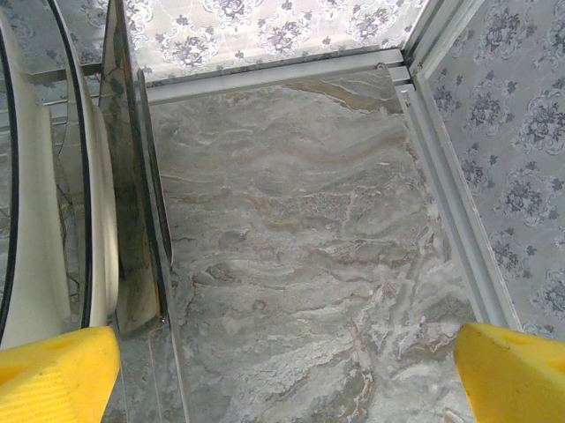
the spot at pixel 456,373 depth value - 36.5 centimeters
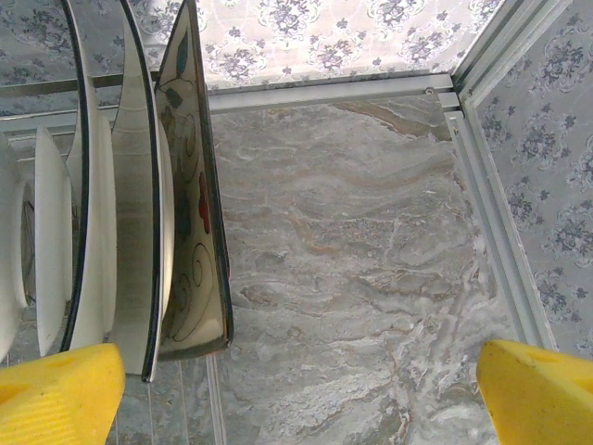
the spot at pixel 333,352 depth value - 36.8 centimeters
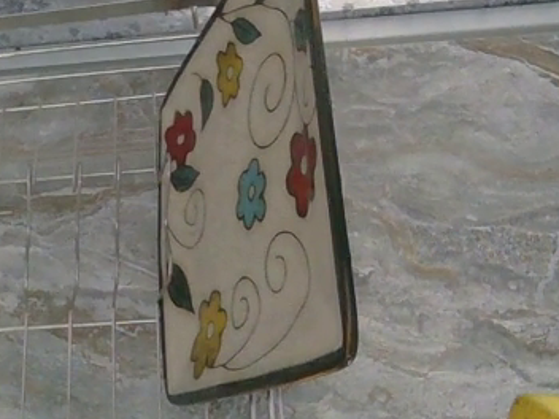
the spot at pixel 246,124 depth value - 32.6 centimeters
